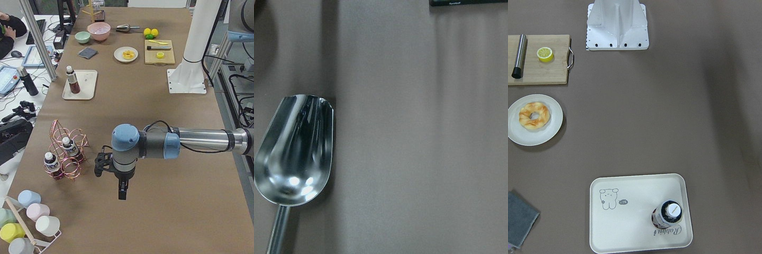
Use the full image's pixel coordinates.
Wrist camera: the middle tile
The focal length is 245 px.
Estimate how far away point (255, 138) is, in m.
0.35
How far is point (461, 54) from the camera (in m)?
0.35
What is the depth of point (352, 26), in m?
0.34
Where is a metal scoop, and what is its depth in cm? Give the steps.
Location: (295, 151)
Opposite edges: (254, 158), (323, 188)
Size in pixels = √((323 − 254)² + (188 − 158)²) = 75 px
True size ≈ 9.6 cm
Distance = focal length × true size / size in pixels = 245 × 9.6 / 75 = 31.4 cm
